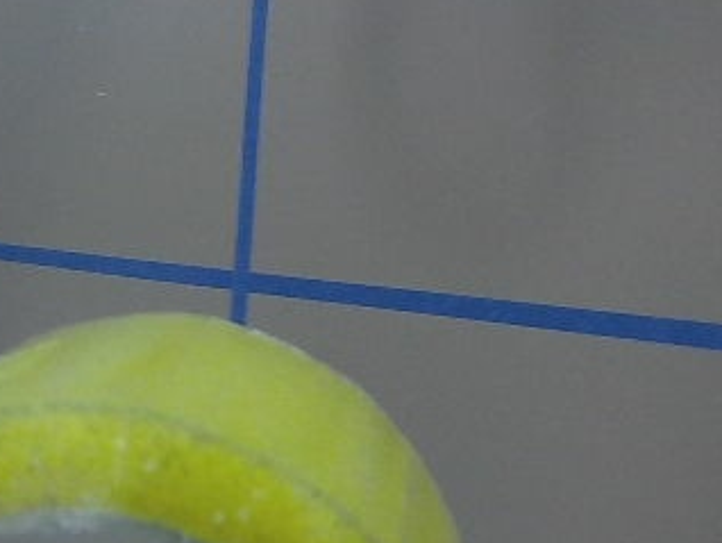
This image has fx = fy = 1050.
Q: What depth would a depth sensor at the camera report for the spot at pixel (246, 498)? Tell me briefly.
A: Its depth is about 10.9 cm.
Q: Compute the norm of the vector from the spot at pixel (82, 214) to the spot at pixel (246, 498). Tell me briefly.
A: Around 48.6 cm.
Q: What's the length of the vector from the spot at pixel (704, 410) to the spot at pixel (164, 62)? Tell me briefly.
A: Estimated: 31.8 cm.
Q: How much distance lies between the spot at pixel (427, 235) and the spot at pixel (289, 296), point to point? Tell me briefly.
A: I get 7.8 cm.
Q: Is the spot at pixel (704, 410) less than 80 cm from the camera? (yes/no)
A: Yes
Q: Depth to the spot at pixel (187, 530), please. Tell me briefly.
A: Depth: 11.1 cm.
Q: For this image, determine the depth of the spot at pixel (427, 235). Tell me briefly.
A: Around 46.0 cm.
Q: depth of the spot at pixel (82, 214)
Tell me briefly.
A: It's 57.1 cm away.
